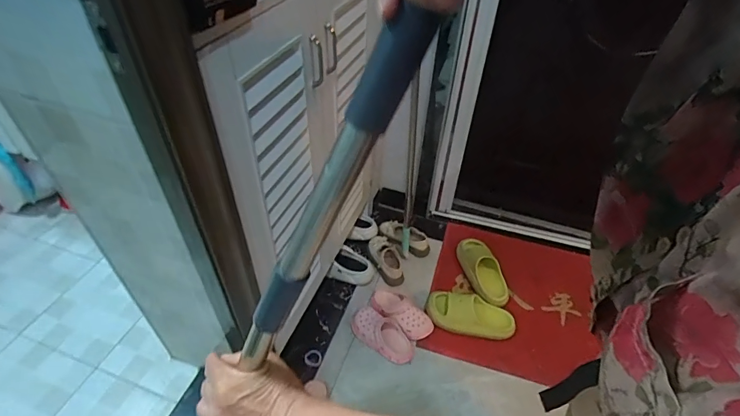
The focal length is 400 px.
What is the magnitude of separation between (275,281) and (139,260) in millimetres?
605

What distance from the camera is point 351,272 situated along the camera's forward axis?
4.375ft

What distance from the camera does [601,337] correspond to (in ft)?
1.234

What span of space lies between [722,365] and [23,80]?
771mm

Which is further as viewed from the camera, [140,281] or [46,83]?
[140,281]

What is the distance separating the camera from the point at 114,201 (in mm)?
673

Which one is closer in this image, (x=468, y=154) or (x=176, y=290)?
(x=176, y=290)

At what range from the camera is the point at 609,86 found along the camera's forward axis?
1.251 m

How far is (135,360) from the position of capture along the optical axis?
113.2cm

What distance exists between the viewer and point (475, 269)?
133.8 cm

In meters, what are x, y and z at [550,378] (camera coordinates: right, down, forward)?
(0.511, 0.482, 1.129)

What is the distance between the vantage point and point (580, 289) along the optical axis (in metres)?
1.340

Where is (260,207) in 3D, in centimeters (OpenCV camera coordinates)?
(-20.0, -0.1, 73.0)

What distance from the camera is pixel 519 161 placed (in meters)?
1.404

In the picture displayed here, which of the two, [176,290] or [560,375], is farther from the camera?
[560,375]

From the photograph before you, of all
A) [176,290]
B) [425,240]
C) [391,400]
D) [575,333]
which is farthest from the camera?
[425,240]

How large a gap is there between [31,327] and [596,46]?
1.866 meters

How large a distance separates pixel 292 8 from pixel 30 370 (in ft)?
3.947

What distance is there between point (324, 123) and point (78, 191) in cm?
51.7

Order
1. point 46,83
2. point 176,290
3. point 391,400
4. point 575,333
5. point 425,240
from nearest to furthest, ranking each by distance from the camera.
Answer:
1. point 46,83
2. point 176,290
3. point 391,400
4. point 575,333
5. point 425,240

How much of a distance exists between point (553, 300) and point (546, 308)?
0.043 metres

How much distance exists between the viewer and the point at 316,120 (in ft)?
3.070

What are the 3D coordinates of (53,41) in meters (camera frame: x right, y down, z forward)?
(-0.372, -0.196, 0.469)
